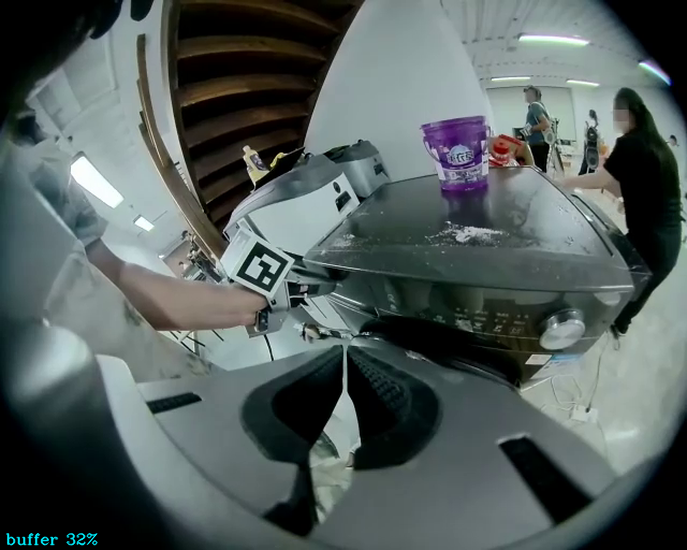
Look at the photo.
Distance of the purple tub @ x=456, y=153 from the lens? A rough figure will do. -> Around 287 mm.
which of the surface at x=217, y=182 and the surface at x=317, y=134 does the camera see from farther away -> It would be the surface at x=317, y=134.
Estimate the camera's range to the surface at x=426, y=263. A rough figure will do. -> 223 mm or so.
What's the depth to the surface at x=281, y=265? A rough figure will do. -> Estimated at 213 mm.
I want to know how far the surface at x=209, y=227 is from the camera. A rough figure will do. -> Around 1218 mm.
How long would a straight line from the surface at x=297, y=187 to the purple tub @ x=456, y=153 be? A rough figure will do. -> Estimated: 528 mm.
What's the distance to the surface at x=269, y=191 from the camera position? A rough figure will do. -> Close to 558 mm.
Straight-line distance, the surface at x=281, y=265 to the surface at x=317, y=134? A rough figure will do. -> That's roughly 1951 mm.
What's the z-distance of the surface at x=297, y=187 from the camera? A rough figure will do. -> Roughly 567 mm.
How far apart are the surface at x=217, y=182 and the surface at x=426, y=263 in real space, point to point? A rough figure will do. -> 1783 mm
